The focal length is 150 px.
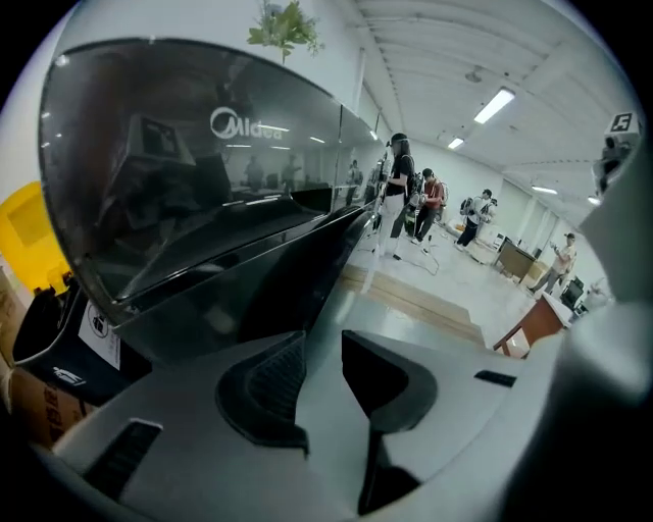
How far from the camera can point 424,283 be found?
173.9 centimetres

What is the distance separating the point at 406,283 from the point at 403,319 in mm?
809

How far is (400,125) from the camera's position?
11.677 ft

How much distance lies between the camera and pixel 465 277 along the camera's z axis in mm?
2011

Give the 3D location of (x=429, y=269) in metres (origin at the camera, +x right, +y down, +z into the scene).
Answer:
(1.550, 0.163, 2.069)

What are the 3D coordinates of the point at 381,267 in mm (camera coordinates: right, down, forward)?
(706, 113, 1911)

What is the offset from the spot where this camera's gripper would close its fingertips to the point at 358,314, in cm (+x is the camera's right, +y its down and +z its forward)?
(19.8, 29.9, 82.0)

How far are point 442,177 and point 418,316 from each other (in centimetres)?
475.0

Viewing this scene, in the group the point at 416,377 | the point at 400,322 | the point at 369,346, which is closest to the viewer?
the point at 416,377

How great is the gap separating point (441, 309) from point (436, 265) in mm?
1281

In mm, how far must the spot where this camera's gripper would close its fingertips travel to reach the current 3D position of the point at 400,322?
1000

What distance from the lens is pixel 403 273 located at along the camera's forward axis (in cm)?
186.7

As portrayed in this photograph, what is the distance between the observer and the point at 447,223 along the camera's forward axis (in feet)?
13.21

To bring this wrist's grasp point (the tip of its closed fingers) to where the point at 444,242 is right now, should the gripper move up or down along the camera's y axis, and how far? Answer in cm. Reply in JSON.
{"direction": "up", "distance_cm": 47.3}

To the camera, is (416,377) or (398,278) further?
(398,278)

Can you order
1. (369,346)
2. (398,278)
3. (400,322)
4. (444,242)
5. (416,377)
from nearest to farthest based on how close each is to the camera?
(416,377) → (369,346) → (400,322) → (398,278) → (444,242)

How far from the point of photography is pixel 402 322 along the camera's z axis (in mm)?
912

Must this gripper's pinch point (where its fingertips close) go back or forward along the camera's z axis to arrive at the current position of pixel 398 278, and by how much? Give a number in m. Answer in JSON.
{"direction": "forward", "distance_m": 1.639}

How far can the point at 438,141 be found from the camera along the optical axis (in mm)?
3234

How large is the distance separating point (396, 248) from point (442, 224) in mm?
3056

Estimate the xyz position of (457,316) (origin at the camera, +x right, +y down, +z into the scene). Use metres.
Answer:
(1.249, 0.550, 1.152)

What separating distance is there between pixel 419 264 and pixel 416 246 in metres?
0.78

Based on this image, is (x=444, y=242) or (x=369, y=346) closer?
(x=369, y=346)

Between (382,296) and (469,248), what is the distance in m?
3.88

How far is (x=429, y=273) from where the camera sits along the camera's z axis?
1968mm

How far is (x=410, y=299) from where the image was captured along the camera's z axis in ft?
4.17

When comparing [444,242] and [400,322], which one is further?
[444,242]
